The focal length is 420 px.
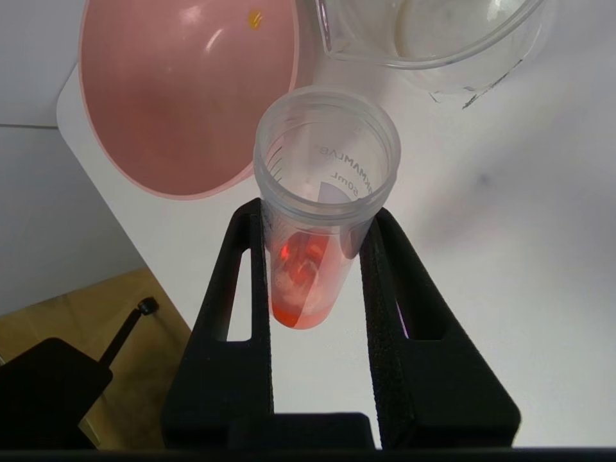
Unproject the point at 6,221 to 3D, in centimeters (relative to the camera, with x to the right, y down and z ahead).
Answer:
(-35.2, -1.2, 45.4)

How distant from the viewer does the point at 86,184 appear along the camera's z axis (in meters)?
0.505

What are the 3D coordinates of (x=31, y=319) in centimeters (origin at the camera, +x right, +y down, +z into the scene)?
(-129.5, 41.3, 183.7)

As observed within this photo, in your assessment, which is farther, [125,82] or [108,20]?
[125,82]

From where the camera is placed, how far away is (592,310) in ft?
0.744

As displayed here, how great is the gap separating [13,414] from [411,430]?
1.104 m

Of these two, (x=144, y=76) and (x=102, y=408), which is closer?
(x=144, y=76)

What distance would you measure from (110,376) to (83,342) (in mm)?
765

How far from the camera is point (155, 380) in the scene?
1519mm

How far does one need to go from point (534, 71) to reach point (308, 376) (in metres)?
0.239

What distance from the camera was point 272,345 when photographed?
31.5 cm

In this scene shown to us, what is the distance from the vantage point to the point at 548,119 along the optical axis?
21.9 centimetres

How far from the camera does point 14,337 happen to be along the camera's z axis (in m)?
1.925

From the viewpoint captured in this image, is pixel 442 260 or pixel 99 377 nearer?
pixel 442 260

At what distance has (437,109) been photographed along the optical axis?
239 millimetres

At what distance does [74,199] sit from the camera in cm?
51.2

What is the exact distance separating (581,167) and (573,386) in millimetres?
119

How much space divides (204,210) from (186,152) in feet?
0.190

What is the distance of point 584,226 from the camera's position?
8.72 inches

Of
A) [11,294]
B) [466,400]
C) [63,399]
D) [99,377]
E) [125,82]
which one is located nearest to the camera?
[466,400]

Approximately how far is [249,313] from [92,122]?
17.4 cm

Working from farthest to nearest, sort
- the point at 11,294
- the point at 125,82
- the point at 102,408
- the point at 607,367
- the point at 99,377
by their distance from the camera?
the point at 102,408
the point at 99,377
the point at 11,294
the point at 125,82
the point at 607,367

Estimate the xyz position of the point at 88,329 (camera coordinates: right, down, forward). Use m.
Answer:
(-0.913, 0.410, 1.657)
